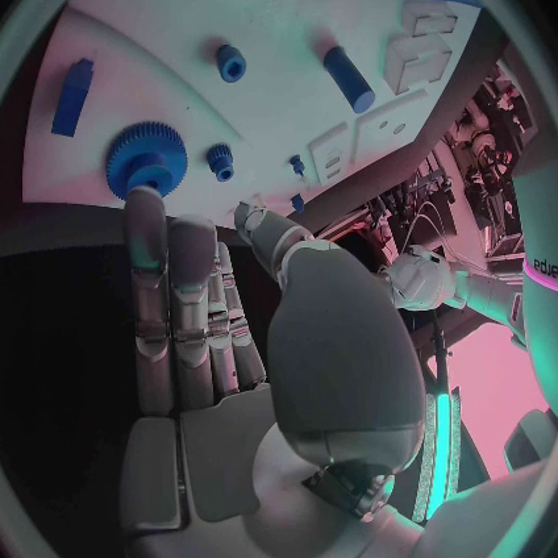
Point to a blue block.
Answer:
[71, 98]

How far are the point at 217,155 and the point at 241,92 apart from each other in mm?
49

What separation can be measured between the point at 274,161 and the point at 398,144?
0.856ft

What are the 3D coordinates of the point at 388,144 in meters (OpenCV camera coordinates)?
(0.194, -0.190, 0.248)

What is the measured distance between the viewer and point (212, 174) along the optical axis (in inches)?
6.49

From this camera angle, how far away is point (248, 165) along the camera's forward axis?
181 mm

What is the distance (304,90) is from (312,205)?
306mm

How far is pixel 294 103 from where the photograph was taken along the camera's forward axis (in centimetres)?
12.7

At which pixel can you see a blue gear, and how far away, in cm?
(144, 161), 8.7 cm

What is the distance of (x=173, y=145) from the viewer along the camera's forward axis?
9.8 centimetres

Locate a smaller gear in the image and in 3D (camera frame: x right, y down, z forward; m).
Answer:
[220,161], at (-0.049, -0.082, 0.136)

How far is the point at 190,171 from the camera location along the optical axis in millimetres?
145

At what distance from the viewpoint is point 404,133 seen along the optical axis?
0.750 feet

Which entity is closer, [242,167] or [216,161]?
[216,161]

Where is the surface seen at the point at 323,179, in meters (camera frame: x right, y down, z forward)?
(0.075, -0.135, 0.281)

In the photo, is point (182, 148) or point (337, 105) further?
point (337, 105)

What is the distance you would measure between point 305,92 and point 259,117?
0.04 meters

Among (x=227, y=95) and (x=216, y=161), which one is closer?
(x=227, y=95)

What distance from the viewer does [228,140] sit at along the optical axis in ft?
0.45

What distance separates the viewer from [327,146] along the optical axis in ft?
0.65

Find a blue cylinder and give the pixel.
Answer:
(349, 79)
